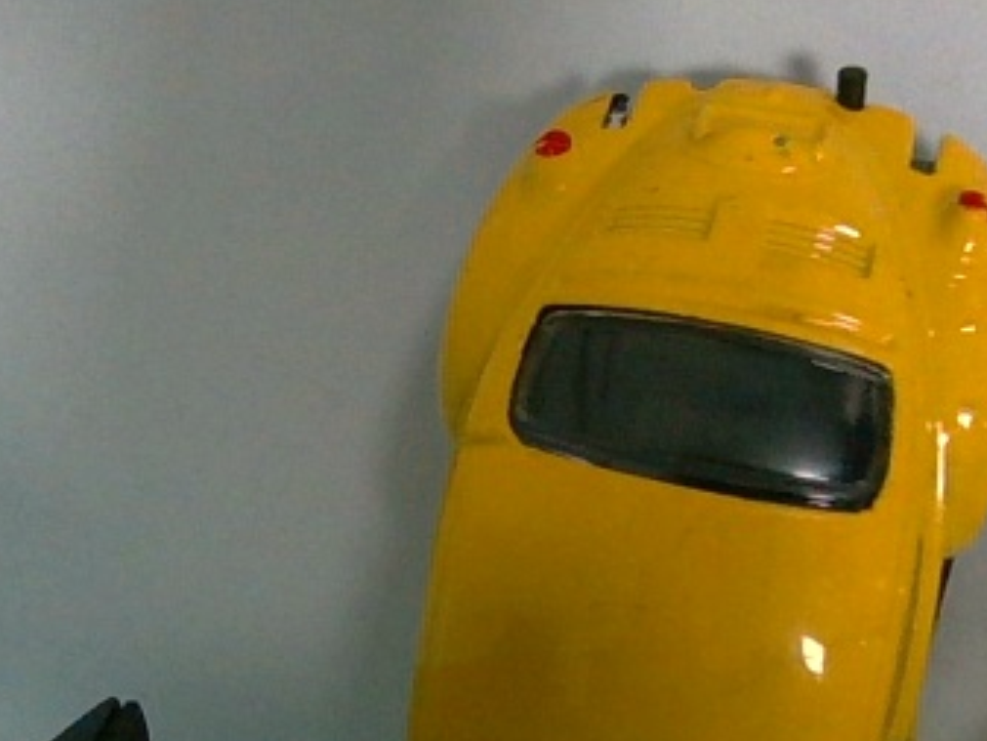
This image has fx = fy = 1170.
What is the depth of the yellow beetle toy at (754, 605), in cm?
8.5
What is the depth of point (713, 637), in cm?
7.9
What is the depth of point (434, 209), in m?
0.12
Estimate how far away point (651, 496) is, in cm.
8.0
